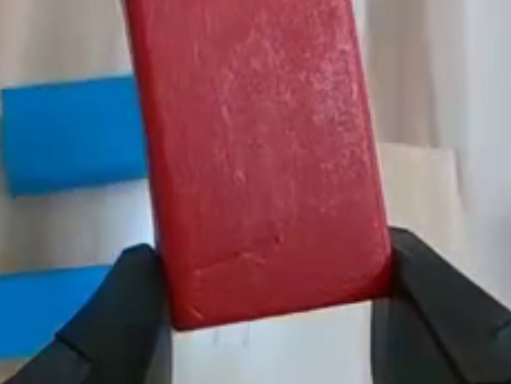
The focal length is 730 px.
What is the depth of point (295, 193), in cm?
9.2
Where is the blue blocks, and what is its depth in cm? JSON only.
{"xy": [76, 132], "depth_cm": 22.2}
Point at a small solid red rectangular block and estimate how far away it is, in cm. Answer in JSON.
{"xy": [251, 85], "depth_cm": 9.3}
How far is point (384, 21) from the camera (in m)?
0.287
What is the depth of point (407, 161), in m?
0.276
